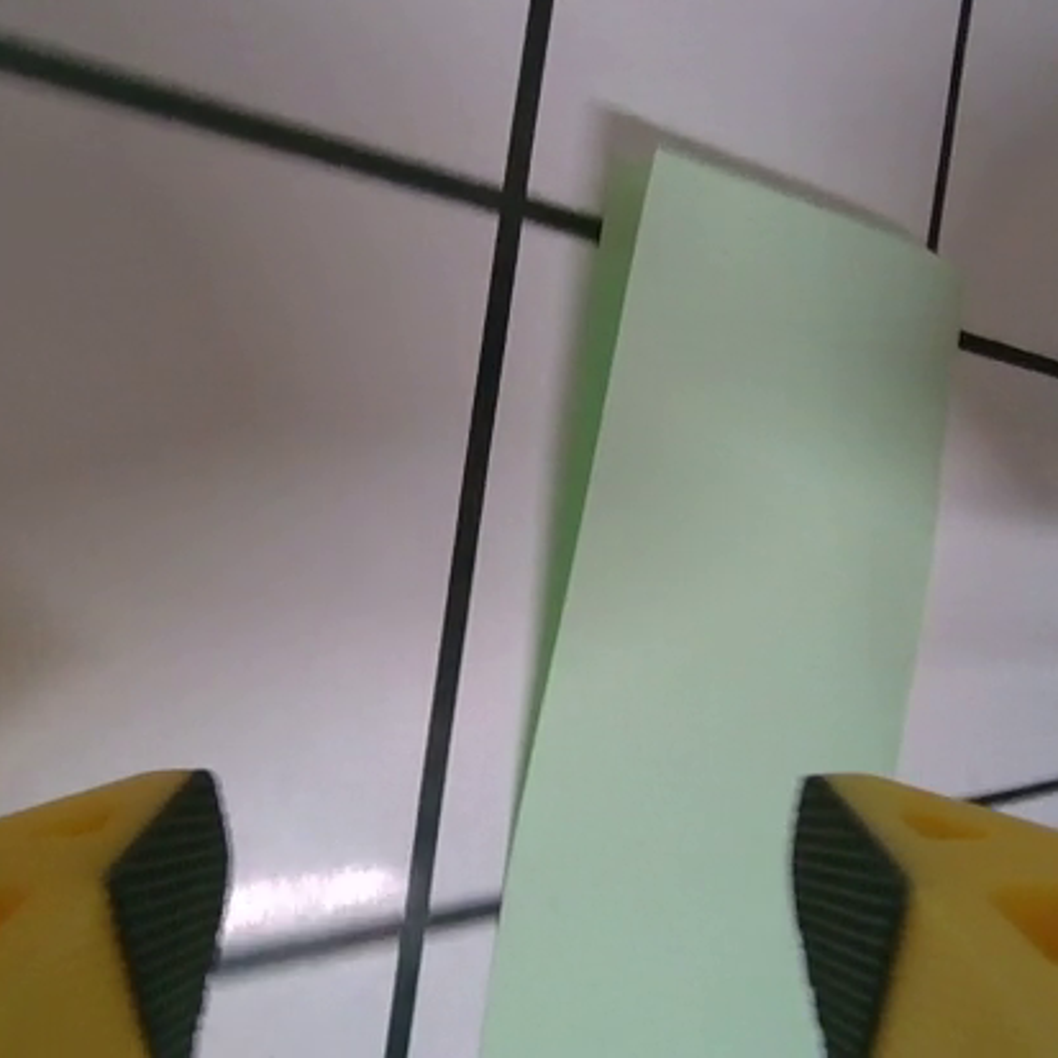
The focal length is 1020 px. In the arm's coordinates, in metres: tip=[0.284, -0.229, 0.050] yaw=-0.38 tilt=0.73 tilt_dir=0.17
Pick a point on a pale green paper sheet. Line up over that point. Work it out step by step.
Pale green paper sheet: at (746, 539)
Spot straight below the gripper: (306, 696)
Offset right in the picture ≈ 0.082 m
Offset up in the picture ≈ 0.011 m
Picture right, in the arm's axes = (cos(yaw), sin(yaw)) = (cos(-0.38), sin(-0.38)) = (0.929, -0.371)
Picture up, in the arm's axes = (-sin(yaw), cos(yaw)) = (0.371, 0.929)
Move = offset right * picture right + offset up * picture up = 0.082 * (0.929, -0.371) + 0.011 * (0.371, 0.929) = (0.080, -0.020) m
New position = tip + move = (0.284, -0.229) + (0.080, -0.020) = (0.364, -0.249) m
Length of the move = sqrt(0.080^2 + (-0.020)^2) = 0.082 m
Already lined up (within 0.02 m)? 0.082 >= 0.02, so no
